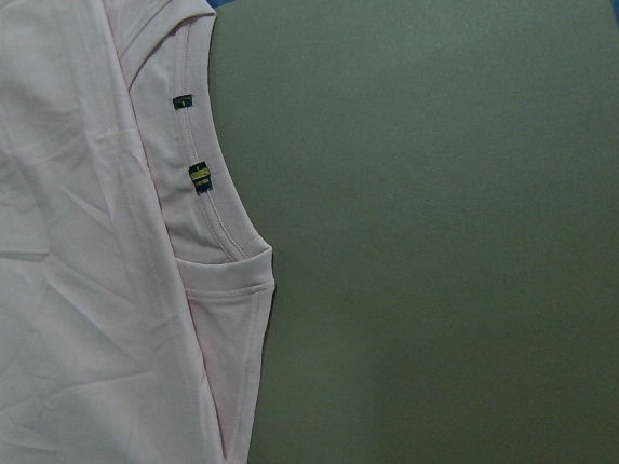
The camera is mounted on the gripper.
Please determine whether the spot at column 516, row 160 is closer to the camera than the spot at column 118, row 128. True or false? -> true
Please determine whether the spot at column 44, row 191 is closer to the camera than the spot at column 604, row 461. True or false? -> false
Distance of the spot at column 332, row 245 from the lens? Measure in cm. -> 29 centimetres
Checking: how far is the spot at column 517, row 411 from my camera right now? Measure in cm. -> 26 centimetres
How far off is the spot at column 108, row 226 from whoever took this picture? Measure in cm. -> 32 centimetres
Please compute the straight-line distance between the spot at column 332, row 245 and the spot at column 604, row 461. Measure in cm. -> 18 centimetres
